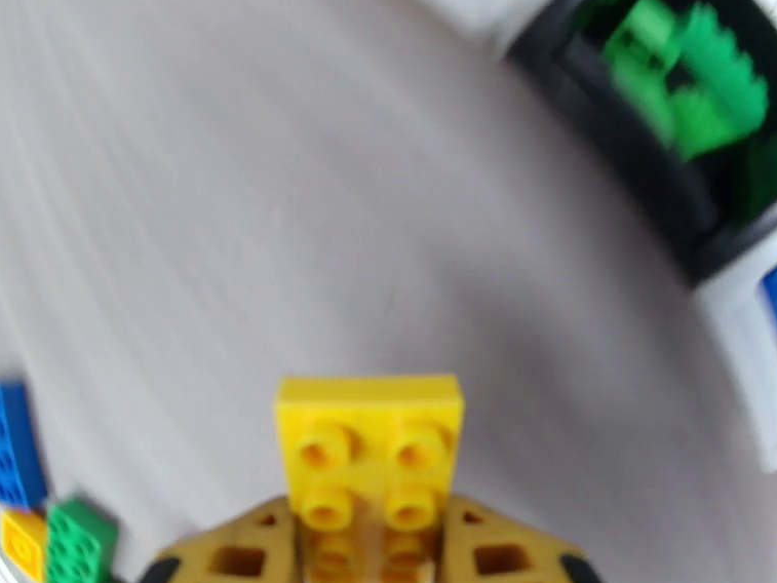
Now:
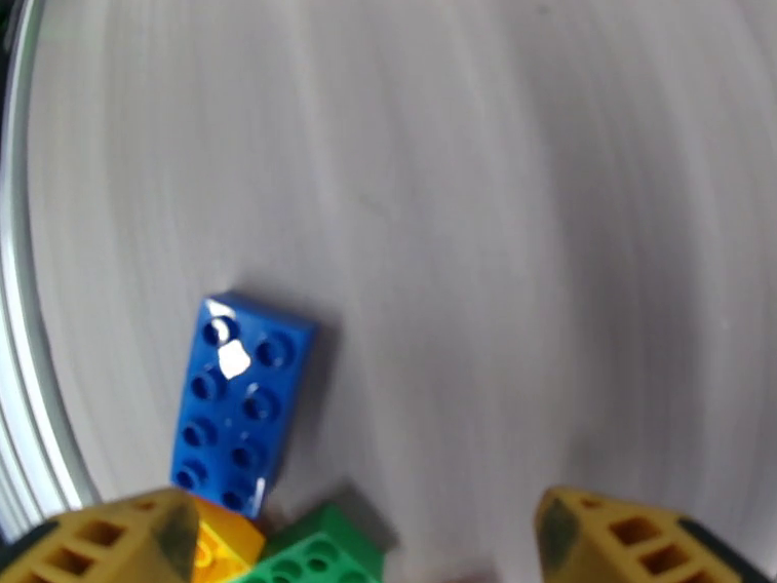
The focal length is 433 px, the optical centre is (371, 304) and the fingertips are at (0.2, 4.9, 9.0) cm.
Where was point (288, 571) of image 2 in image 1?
[57, 548]
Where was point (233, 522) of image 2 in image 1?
[26, 517]
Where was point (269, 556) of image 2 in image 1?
[48, 540]
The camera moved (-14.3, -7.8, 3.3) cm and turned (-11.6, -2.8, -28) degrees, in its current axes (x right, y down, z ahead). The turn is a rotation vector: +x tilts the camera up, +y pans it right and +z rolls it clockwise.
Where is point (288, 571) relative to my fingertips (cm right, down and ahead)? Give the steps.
In image 1: (57, 548)
Lens distortion: small
Without the rotation = (57, 548) rotated by (11.6, 2.8, 28) degrees = (52, 290)
Parallax in y = 290 - 571 = -281 px
Pixels from centre = 290 - 304 = -14 px
Depth = (focal length * move down - pixels from centre * move ahead) / parallax = (433 * (-7.8) - (-14) * 3.3) / (-281) = (-3377.4 - (-46.2)) / (-281) = -3331.2 / (-281) = 11.9 cm
Right of the camera ≈ -2.7 cm
Down from the camera ≈ 8.8 cm
Offset = (right, down, depth) - fingertips = (-2.7, 8.8, 11.9) - (0.2, 4.9, 9.0) = (-2.9, 3.9, 2.9) cm
Would closing now pinch that exact spot? no
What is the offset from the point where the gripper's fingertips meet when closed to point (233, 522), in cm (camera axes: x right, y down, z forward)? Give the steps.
In image 1: (26, 517)
Lens distortion: small
Without the rotation = (26, 517) rotated by (11.6, 2.8, 28) degrees = (36, 251)
Parallax in y = 251 - 522 = -271 px
Pixels from centre = 251 - 304 = -53 px
Depth = (focal length * move down - pixels from centre * move ahead) / parallax = (433 * (-7.8) - (-53) * 3.3) / (-271) = (-3377.4 - (-174.9)) / (-271) = -3202.5 / (-271) = 11.8 cm
Right of the camera ≈ -4.4 cm
Down from the camera ≈ 6.9 cm
Offset = (right, down, depth) - fingertips = (-4.4, 6.9, 11.8) - (0.2, 4.9, 9.0) = (-4.6, 2.0, 2.8) cm
Would closing now pinch that exact spot? no
